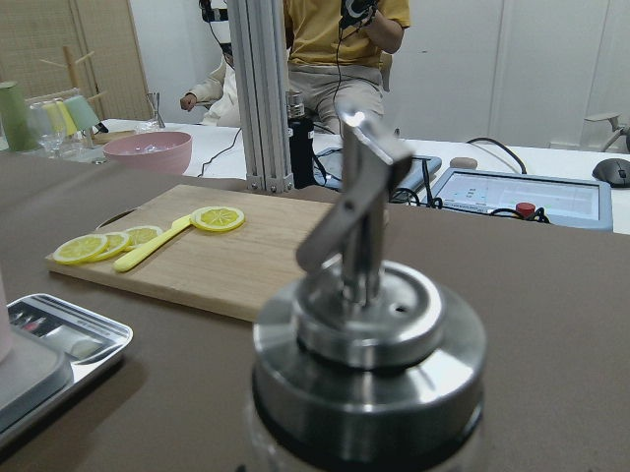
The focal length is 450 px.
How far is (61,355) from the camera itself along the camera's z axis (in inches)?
12.88

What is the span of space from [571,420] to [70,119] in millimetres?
1313

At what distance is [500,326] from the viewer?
385 mm

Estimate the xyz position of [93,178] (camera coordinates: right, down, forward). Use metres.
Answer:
(-0.387, -0.098, 0.789)

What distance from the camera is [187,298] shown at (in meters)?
0.431

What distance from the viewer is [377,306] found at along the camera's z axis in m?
0.171

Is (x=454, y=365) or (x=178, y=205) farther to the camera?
(x=178, y=205)

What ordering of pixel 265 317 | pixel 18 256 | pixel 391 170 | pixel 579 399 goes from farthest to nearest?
pixel 18 256
pixel 579 399
pixel 265 317
pixel 391 170

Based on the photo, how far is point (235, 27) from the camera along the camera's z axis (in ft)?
1.940

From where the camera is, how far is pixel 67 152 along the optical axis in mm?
1154

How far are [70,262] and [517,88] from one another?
2.250 meters

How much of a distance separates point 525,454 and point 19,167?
95.6cm

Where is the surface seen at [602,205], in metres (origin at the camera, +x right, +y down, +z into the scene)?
(0.477, -0.049, 0.755)

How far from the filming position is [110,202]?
685 mm

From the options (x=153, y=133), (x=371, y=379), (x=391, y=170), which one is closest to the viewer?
(x=391, y=170)

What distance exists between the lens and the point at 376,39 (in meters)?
1.660

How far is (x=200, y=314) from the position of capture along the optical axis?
0.424 metres

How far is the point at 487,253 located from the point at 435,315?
0.355 m

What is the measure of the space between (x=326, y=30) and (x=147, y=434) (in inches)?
64.93

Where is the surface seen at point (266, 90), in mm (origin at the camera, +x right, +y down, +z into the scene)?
(-67, -194, 615)

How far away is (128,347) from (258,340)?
0.249 meters

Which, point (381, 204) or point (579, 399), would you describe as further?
point (579, 399)

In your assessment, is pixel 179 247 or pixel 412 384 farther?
pixel 179 247
